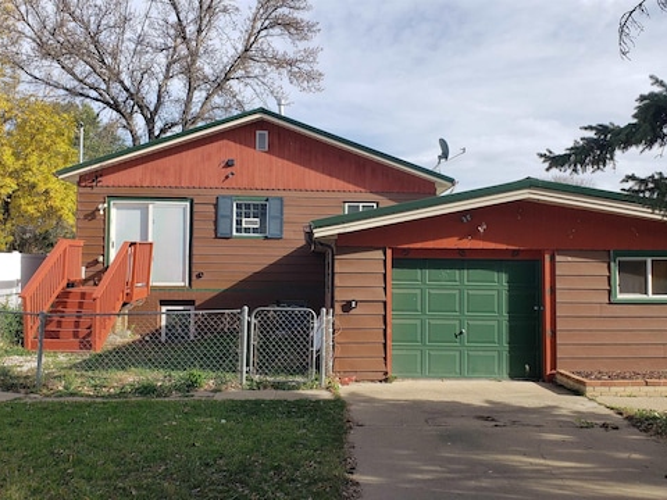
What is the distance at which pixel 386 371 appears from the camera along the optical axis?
8.89m

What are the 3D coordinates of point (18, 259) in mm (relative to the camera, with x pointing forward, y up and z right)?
(15107, -221, -7675)

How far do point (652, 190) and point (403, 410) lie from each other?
3.67m

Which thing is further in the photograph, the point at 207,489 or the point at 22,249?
the point at 22,249

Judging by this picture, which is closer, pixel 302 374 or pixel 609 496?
pixel 609 496

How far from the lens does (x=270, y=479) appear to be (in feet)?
15.4

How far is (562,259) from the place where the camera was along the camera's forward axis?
8.95 m

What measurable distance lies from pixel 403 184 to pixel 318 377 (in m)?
6.42

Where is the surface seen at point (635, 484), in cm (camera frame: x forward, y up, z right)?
(474, -188, 243)

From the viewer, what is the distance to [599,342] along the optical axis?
892 cm

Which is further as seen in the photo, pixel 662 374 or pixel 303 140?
pixel 303 140

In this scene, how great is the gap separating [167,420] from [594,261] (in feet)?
21.1

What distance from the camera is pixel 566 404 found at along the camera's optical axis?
7.40 meters

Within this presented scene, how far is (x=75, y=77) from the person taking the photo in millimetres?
24869

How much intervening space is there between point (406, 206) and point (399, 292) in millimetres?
1360

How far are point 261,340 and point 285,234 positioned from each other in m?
3.31

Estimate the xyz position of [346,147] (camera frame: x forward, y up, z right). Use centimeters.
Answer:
(1363, 231, 30)

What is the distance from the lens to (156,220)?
13.6 metres

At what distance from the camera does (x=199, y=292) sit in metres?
13.6

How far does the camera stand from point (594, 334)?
29.3 feet

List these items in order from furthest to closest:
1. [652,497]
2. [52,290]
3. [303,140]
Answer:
[303,140] > [52,290] > [652,497]

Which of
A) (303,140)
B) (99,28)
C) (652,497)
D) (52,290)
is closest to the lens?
(652,497)

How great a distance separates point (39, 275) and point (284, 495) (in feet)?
27.5
